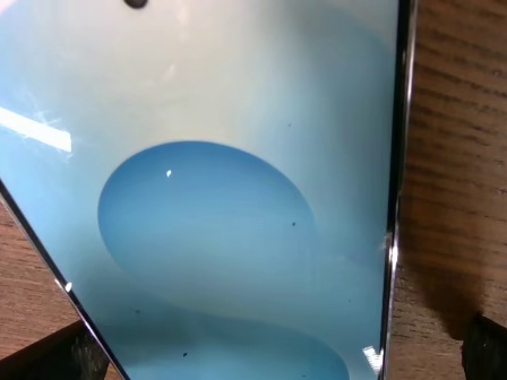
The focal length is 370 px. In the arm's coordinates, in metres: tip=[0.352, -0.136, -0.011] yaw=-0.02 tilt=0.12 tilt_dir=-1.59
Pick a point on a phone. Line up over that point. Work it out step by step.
Phone: pixel (182, 128)
Spot straight below the gripper: (289, 334)
Offset right in the picture ≈ -0.018 m
Offset up in the picture ≈ 0.058 m
Picture right, in the arm's axes = (cos(yaw), sin(yaw)) = (cos(-0.02), sin(-0.02)) = (1.000, -0.020)
Picture up, in the arm's axes = (-sin(yaw), cos(yaw)) = (0.020, 1.000)
Move = offset right × picture right + offset up × picture up = -0.018 × (1.000, -0.020) + 0.058 × (0.020, 1.000) = (-0.017, 0.058) m
New position = tip + move = (0.352, -0.136) + (-0.017, 0.058) = (0.335, -0.078) m
Distance to move = √((-0.017)² + 0.058²) = 0.060 m
Lined up already (within 0.02 m)? 0.060 ≥ 0.02, so no
